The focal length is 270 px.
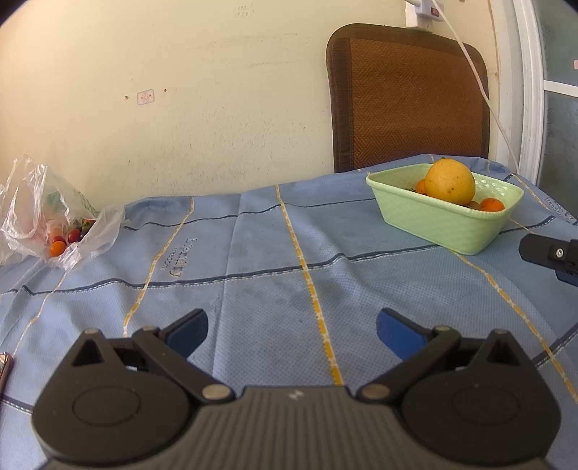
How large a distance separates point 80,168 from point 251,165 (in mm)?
366

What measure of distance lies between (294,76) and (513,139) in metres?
0.525

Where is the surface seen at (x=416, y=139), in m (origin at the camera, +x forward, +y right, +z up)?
(0.458, 0.236, 0.216)

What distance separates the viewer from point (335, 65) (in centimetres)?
36.9

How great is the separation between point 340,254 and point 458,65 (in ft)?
1.623

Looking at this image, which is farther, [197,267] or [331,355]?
[197,267]

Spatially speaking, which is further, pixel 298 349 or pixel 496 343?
pixel 298 349

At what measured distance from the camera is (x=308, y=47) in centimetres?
37.0

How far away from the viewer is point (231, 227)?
1.153ft

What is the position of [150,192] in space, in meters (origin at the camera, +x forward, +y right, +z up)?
(0.461, -0.282, 0.111)

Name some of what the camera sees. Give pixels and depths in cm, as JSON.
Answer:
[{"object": "blue-clothed tabletop", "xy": [253, 260], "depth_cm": 27.0}]

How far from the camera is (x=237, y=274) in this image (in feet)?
0.816

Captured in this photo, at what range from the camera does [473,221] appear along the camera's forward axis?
207mm

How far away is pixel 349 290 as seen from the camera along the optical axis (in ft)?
0.701

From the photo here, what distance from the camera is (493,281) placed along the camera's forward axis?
19.5 cm

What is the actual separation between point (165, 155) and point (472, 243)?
0.491 meters

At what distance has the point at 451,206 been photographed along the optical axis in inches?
8.45

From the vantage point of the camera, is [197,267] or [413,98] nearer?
[197,267]
